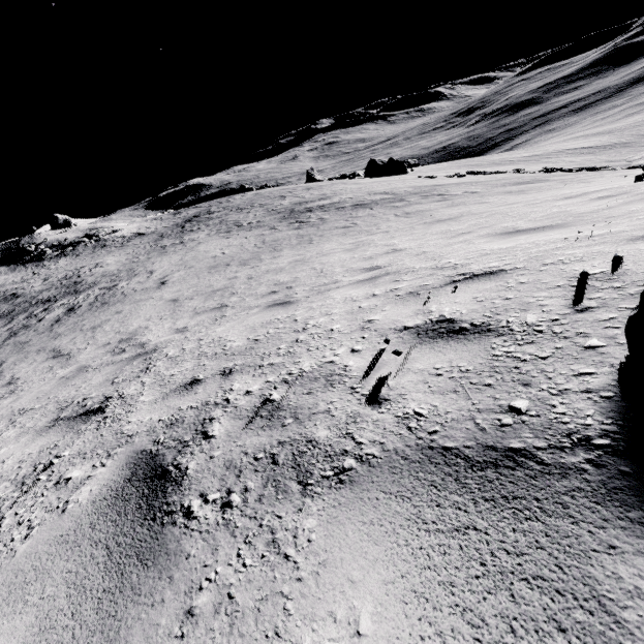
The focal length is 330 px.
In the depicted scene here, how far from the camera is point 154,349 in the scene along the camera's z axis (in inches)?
223

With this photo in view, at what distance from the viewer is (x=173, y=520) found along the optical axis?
147 centimetres

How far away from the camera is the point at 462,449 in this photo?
1.21 m

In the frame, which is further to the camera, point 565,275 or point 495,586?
point 565,275

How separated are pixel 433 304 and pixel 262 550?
2.06 m

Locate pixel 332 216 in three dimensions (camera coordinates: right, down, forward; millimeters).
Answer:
(563, -5793, 18023)

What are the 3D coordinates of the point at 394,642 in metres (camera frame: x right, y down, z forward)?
(0.17, 0.75, 0.78)

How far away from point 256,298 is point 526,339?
6036mm

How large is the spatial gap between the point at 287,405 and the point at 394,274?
3.24 meters

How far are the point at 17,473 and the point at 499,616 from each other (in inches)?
140

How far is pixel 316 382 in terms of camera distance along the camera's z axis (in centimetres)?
215

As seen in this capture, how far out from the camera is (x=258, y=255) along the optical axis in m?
13.5

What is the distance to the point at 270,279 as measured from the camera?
848 centimetres

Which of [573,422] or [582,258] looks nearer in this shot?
[573,422]

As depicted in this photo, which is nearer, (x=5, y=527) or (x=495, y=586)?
(x=495, y=586)

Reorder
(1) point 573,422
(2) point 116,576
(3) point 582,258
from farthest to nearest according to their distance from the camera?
(3) point 582,258 > (2) point 116,576 > (1) point 573,422

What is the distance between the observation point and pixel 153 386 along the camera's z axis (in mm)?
3582

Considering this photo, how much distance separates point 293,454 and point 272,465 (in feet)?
0.35

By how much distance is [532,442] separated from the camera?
3.69ft

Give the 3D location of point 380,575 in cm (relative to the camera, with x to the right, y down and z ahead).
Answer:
(16, 70, 93)

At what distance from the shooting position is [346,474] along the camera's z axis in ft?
4.32

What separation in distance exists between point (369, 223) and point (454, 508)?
1330 cm

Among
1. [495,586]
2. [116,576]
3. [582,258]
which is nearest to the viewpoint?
[495,586]
